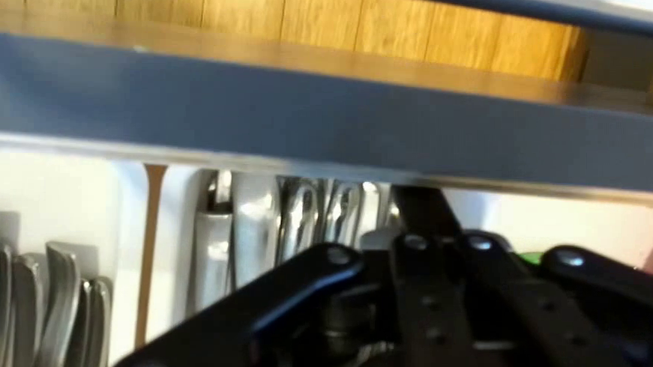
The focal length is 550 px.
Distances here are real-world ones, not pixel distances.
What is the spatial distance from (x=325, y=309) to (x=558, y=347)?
0.046 m

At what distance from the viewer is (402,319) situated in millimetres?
94

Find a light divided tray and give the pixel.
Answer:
(55, 181)

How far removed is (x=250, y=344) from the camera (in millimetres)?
94

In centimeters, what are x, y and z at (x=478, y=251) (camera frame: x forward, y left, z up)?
(12.6, -3.4, -1.5)

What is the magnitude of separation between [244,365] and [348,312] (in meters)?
0.035

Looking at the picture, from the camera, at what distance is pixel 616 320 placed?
0.365ft

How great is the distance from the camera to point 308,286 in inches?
4.32

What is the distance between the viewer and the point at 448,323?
0.308 ft

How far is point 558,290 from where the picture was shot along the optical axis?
0.104 m

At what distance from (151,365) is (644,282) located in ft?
0.316

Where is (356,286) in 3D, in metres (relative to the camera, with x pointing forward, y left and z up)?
(0.120, -0.006, -0.022)

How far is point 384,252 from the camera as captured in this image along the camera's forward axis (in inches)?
5.25

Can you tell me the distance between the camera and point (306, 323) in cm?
11.1
